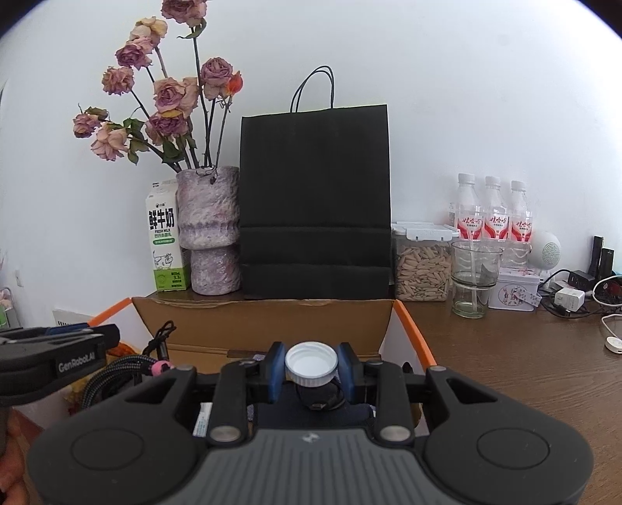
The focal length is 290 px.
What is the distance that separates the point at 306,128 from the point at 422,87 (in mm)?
267

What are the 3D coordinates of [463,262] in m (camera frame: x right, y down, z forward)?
(0.244, -0.030, 0.420)

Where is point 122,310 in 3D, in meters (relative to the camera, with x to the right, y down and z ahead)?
(-0.237, 0.037, 0.303)

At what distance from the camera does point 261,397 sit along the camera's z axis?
0.298 feet

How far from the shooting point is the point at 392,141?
503mm

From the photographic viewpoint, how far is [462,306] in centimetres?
41.6

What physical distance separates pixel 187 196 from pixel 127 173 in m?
0.329

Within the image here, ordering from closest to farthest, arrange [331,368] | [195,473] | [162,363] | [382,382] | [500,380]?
[195,473] < [382,382] < [331,368] < [162,363] < [500,380]

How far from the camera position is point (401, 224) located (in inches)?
19.70

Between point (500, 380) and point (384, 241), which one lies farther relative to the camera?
point (384, 241)

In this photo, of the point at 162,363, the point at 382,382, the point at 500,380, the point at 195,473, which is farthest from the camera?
the point at 500,380

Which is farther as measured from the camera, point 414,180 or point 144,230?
point 144,230

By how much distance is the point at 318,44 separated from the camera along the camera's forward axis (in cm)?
45.7

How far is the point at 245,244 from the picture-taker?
1.629 ft

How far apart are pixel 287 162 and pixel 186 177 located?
186 millimetres

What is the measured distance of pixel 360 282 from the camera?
0.478 m

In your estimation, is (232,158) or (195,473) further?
(232,158)

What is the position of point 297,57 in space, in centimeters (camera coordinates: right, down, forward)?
(-3.1, -47.0, 47.3)

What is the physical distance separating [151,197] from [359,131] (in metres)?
0.432

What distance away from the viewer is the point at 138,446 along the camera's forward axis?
0.044 metres

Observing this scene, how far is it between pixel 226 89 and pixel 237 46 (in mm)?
306

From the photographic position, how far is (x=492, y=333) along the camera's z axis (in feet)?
1.154

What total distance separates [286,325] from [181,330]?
0.137m
